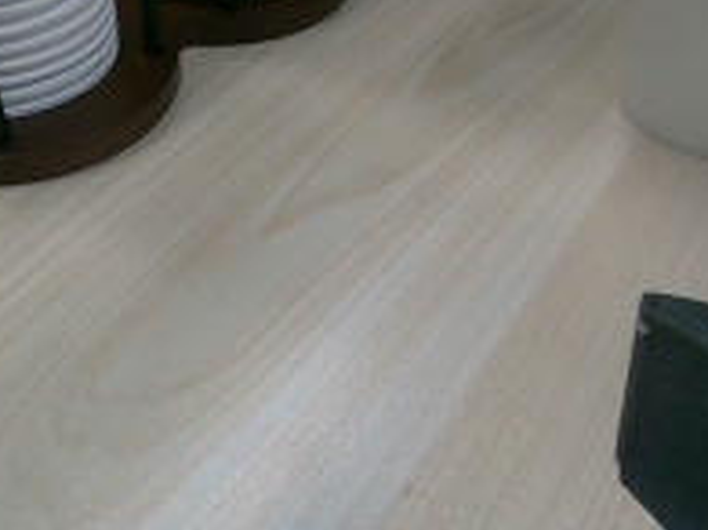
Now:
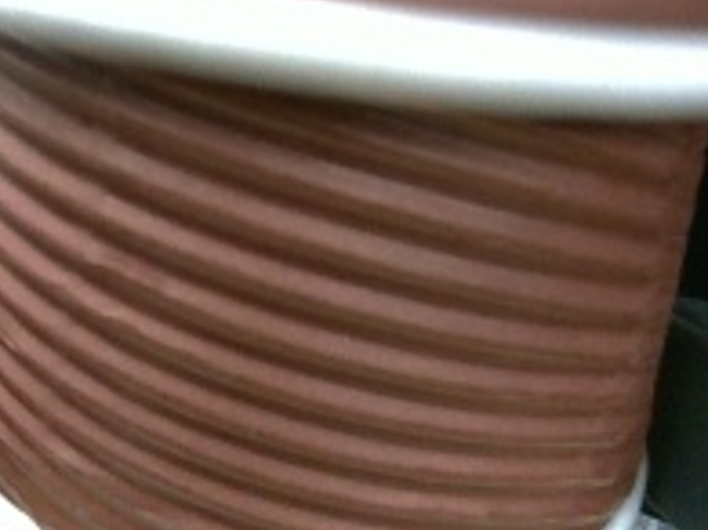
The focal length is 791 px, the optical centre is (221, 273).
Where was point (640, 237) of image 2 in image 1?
out of view
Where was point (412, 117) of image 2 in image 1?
out of view
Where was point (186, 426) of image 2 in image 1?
out of view
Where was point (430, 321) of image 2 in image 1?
out of view
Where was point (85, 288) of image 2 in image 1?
out of view
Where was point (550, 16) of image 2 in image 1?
out of view
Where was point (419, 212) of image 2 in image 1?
out of view
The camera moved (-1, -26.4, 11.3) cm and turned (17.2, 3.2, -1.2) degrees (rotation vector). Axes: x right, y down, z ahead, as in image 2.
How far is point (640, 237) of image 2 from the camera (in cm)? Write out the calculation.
Same point in image 1: out of view, so can't triangulate
Depth by eye: about 5.5 cm
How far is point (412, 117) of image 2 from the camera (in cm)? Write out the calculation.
Same point in image 1: out of view, so can't triangulate
Depth by eye: about 4.6 cm
